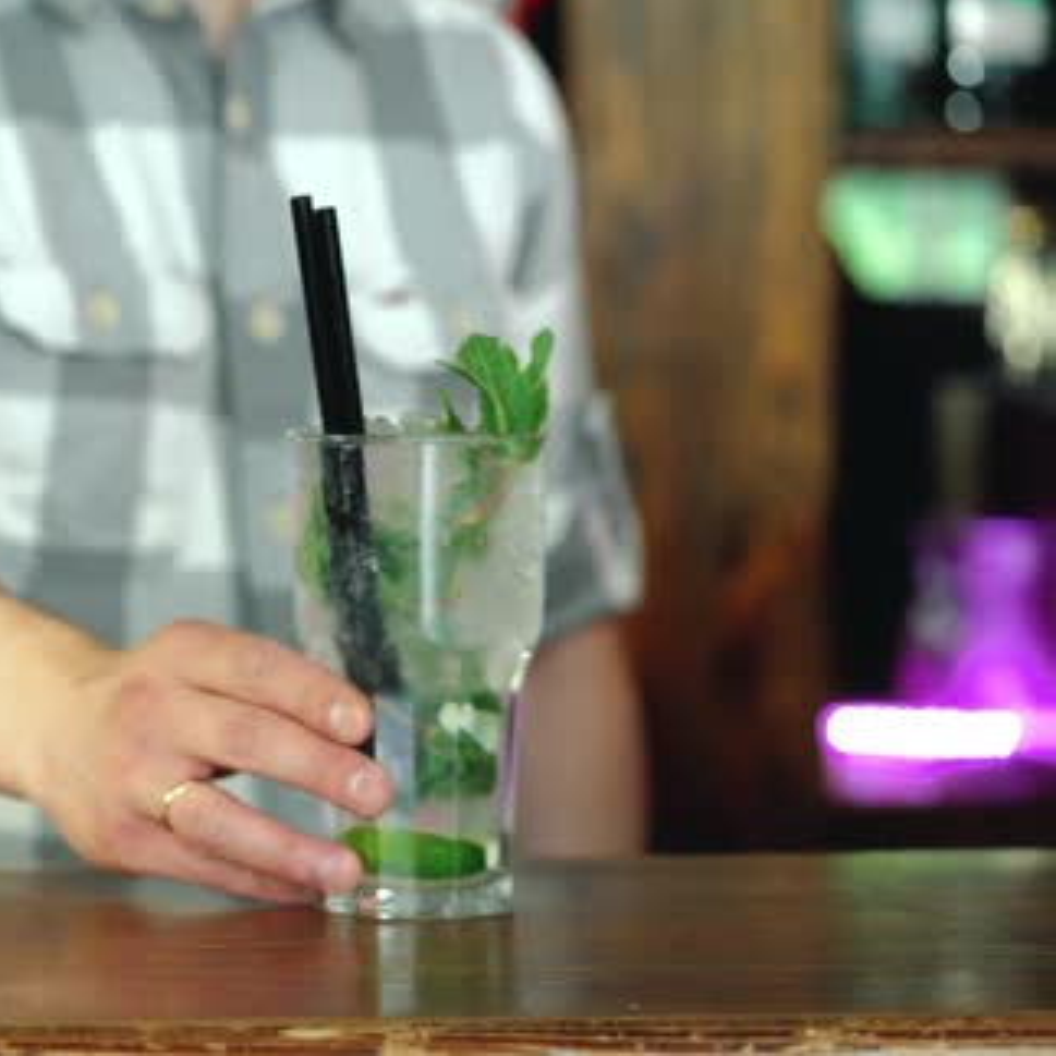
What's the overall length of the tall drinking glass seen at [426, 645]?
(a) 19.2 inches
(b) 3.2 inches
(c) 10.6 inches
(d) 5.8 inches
d
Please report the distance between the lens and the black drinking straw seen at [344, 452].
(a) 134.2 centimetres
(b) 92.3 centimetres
a
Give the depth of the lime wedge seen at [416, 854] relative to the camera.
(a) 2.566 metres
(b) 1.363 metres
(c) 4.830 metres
b
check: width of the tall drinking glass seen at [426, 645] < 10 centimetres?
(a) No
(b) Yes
b
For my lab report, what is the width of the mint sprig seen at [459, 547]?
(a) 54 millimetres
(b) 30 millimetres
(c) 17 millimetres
a
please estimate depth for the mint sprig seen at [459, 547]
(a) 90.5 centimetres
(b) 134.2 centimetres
b
